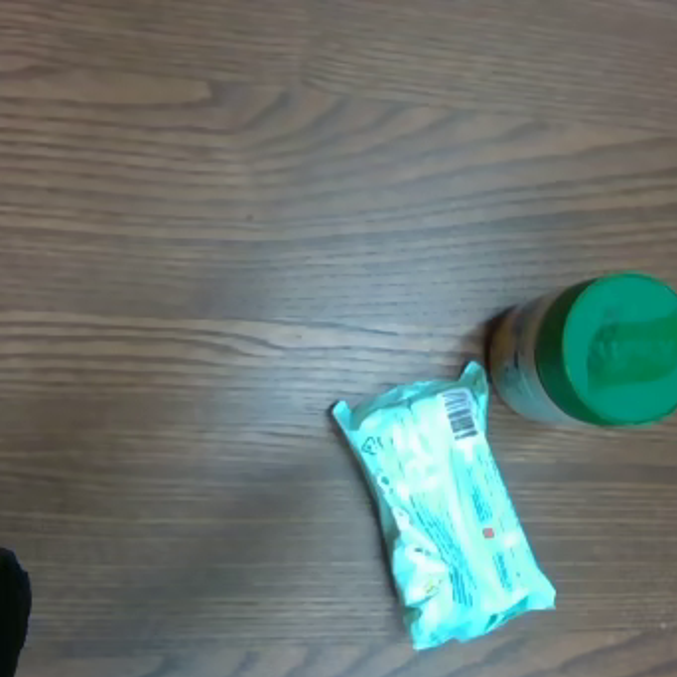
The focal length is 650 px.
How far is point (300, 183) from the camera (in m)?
0.334
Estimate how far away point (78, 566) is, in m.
0.303
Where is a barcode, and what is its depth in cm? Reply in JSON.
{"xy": [455, 398], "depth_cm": 32.0}
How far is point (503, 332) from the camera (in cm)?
32.8
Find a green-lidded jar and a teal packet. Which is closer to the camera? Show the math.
Green-lidded jar: pixel (596, 346), depth ≈ 26.7 cm
Teal packet: pixel (469, 576), depth ≈ 30.9 cm
Compare the depths: 26.7 < 30.9
Closer to the camera: green-lidded jar
